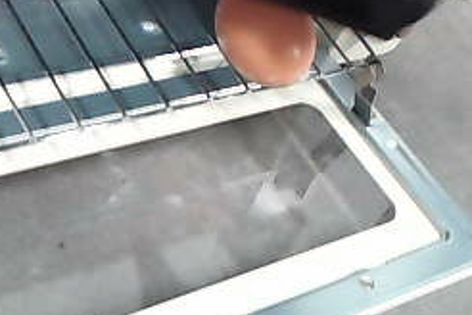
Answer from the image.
I'm about to grab the egg @ (265, 37). How wide is it?
[A] 2.7 centimeters
[B] 0.8 centimeters
[C] 1.5 centimeters
[D] 5.1 centimeters
D
At what distance from the camera does the egg @ (265, 37) appear?
[A] 73.3 centimeters
[B] 41.9 centimeters
B
